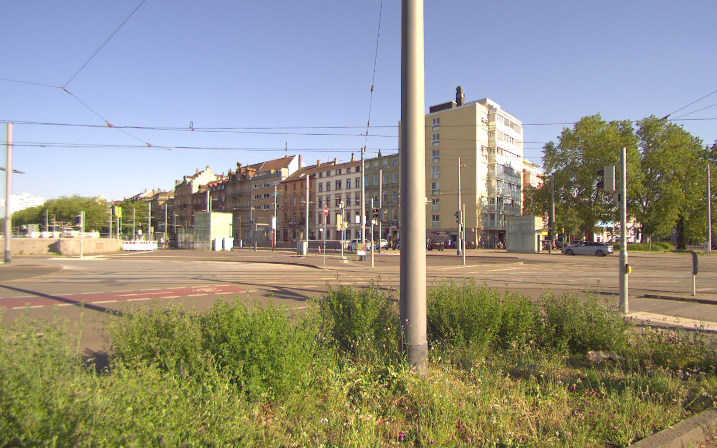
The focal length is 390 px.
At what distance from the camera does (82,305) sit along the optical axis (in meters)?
8.46

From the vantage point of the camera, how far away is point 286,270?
1728 centimetres

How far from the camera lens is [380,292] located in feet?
19.8

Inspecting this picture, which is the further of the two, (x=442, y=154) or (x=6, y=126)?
(x=442, y=154)

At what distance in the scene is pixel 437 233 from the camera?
67.7 meters

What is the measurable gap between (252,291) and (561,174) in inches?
2643

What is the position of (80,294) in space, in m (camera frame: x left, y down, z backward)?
(6.88, 1.69, -9.79)

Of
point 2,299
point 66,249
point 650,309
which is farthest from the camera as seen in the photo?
point 66,249

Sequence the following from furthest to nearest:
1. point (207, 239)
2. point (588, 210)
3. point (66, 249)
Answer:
1. point (588, 210)
2. point (207, 239)
3. point (66, 249)

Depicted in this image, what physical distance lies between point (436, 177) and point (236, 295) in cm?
6094

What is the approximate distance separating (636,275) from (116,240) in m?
43.6

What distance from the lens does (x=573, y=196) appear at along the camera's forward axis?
62.8m

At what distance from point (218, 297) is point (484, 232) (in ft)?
202

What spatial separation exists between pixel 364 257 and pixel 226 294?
1822cm

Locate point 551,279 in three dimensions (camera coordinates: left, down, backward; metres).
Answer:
(-6.93, 1.92, -14.02)

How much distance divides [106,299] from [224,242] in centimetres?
3656

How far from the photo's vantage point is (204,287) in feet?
38.3

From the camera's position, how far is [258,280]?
44.0 feet

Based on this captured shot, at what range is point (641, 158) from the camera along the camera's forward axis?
57015mm

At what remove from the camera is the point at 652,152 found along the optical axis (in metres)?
58.1

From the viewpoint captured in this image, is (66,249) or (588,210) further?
(588,210)

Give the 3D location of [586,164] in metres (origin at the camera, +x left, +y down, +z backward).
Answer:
(-33.35, -8.37, -57.25)

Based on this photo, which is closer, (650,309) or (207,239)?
(650,309)
